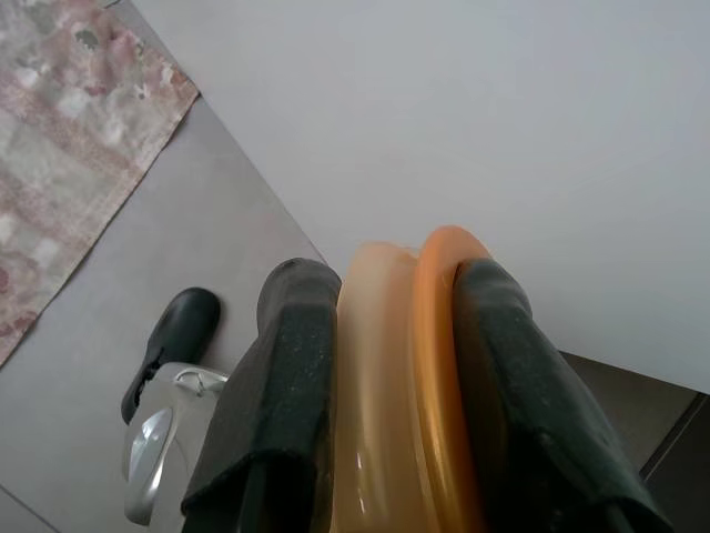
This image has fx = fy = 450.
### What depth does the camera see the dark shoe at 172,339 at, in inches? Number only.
22.9

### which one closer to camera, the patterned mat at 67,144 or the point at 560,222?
point at 560,222

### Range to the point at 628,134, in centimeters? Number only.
18.5

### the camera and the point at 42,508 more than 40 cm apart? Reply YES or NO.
YES.

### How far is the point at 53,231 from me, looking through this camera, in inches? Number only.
21.8

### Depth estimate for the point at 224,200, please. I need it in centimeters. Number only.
62.3

